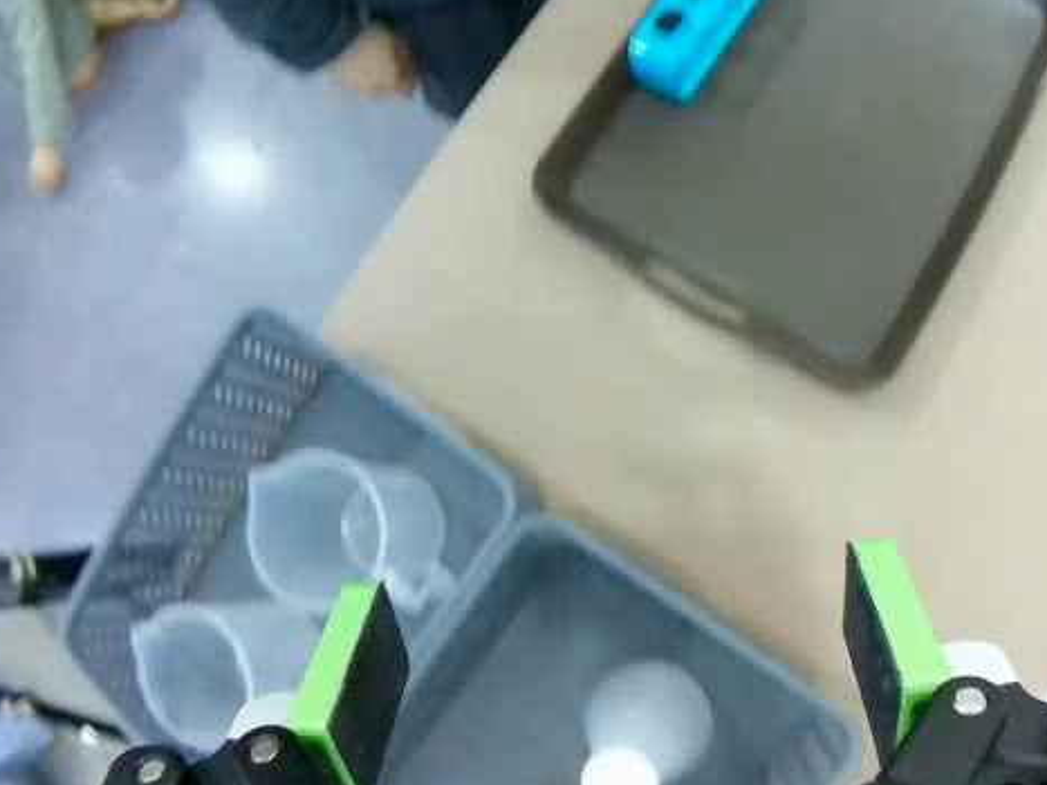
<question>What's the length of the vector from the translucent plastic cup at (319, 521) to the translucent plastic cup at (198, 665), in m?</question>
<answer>0.139</answer>
